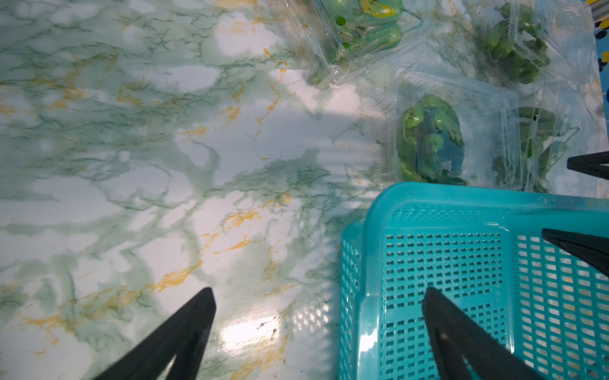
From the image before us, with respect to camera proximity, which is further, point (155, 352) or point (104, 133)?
point (104, 133)

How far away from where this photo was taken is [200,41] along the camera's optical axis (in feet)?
0.657

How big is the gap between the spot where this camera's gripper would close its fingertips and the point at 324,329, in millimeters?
159

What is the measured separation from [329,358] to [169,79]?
0.297 metres

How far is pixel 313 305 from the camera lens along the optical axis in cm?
21.9

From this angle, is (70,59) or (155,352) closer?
(155,352)

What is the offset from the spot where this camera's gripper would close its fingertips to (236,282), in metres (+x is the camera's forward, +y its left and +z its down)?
(0.100, 0.072, 0.039)

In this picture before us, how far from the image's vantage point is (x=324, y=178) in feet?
0.768

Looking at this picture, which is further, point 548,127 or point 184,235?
point 548,127

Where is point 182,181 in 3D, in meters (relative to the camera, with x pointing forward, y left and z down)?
(0.186, 0.116, 0.003)

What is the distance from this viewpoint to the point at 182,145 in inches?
7.41

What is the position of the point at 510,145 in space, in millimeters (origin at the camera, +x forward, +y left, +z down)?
(354, -326, -51)

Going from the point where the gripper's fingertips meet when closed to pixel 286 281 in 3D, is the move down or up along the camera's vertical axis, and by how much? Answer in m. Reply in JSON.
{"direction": "down", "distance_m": 0.045}

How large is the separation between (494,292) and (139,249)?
0.426m

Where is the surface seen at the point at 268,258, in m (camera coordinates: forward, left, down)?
(0.207, 0.045, 0.073)

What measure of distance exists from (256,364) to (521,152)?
48.1cm

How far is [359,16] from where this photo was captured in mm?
214

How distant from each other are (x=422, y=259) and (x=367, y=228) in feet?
0.540

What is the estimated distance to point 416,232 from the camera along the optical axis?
0.260 meters

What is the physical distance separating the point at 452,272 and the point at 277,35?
0.339 m

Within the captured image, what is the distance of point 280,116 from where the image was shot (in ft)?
0.728

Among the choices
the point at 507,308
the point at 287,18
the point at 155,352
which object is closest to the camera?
the point at 155,352

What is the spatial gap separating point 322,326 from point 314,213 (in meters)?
0.110

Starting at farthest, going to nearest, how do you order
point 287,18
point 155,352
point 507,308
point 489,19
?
point 489,19
point 507,308
point 287,18
point 155,352

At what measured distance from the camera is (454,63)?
32.2 cm

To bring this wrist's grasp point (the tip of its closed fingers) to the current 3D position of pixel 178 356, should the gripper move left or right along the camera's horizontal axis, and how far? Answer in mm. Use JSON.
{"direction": "left", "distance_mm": 51}

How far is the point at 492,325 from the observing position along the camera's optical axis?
0.962ft
